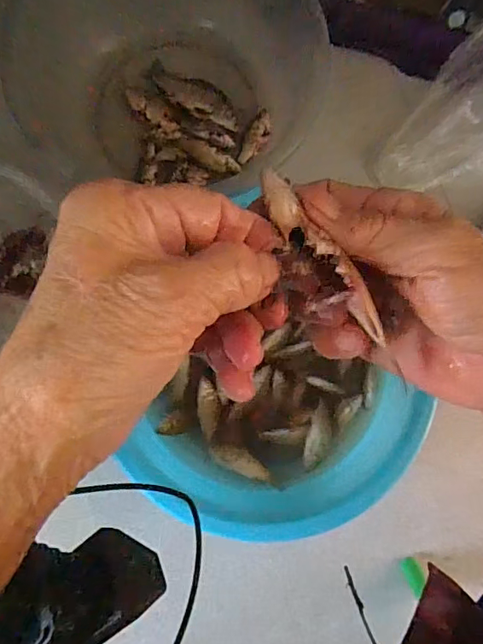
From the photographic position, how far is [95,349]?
0.472 ft

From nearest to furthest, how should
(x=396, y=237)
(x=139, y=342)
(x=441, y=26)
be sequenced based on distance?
(x=139, y=342) < (x=396, y=237) < (x=441, y=26)

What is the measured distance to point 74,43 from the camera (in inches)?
26.27

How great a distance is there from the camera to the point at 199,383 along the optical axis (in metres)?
0.608

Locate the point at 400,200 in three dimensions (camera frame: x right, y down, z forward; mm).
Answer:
(70, -54, 214)

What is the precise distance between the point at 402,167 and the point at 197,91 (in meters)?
0.314

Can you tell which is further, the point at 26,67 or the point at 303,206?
the point at 26,67

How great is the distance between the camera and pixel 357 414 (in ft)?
2.028

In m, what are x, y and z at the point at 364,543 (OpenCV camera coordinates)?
(0.165, 0.297, 0.650)

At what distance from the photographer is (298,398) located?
61.4cm

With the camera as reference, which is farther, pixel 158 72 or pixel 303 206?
pixel 158 72

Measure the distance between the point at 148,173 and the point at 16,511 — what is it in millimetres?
599

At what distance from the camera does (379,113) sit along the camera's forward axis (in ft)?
2.295

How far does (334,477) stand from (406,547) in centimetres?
16.9

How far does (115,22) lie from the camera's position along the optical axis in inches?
26.97

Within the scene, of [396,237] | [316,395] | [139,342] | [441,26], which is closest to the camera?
[139,342]

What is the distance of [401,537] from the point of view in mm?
640

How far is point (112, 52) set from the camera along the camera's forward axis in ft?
2.295

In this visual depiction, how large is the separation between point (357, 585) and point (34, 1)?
33.87 inches

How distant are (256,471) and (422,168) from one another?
1.587 feet

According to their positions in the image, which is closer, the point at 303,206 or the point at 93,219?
the point at 93,219

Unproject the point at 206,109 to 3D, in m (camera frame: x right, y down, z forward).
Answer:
(-0.050, -0.301, 0.688)

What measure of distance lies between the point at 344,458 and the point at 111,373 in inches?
19.46
